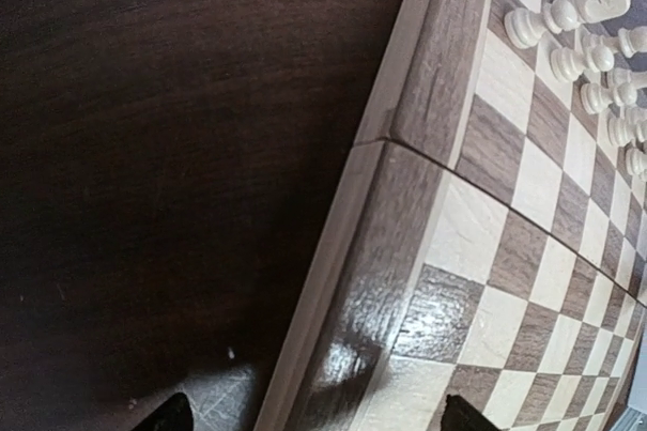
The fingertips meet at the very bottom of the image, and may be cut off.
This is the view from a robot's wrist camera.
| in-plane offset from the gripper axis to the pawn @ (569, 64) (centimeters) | 10.6 to the right / 10.3 up |
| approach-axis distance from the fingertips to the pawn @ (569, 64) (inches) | 2.8 |
